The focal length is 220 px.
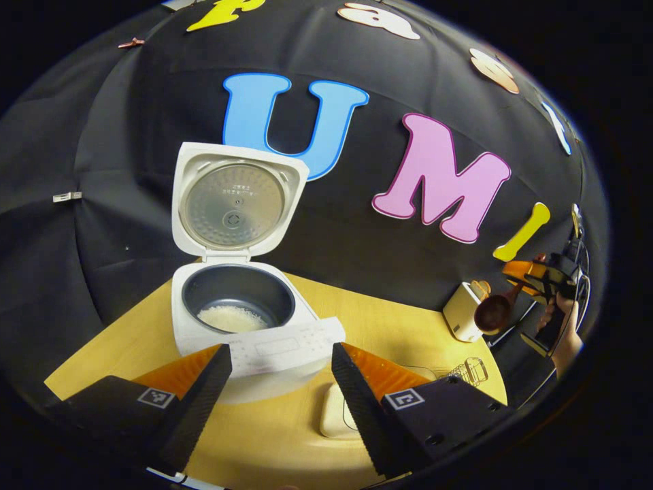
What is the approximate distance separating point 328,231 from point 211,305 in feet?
1.20

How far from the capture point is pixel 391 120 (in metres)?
0.41

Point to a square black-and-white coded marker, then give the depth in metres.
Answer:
[156, 398], 0.045 metres

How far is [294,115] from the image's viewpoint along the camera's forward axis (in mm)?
410

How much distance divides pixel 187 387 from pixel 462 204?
657 millimetres

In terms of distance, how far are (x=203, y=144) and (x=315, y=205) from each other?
0.33 m

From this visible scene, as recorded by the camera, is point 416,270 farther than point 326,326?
Yes

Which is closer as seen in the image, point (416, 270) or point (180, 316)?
point (180, 316)

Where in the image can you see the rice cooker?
[249, 320]

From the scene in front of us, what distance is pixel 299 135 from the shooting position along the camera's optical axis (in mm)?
437

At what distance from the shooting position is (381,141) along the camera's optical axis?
0.44m

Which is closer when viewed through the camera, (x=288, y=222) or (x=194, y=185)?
(x=194, y=185)

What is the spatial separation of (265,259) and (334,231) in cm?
24.5

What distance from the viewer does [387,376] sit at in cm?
9.5

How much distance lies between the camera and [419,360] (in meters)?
0.51

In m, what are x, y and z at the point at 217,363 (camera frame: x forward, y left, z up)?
(0.101, 0.062, -0.082)

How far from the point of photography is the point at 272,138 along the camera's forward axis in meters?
0.44

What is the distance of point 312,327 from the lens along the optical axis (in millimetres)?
276

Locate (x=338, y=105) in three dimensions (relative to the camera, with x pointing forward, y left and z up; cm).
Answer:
(39.4, -4.5, 34.8)
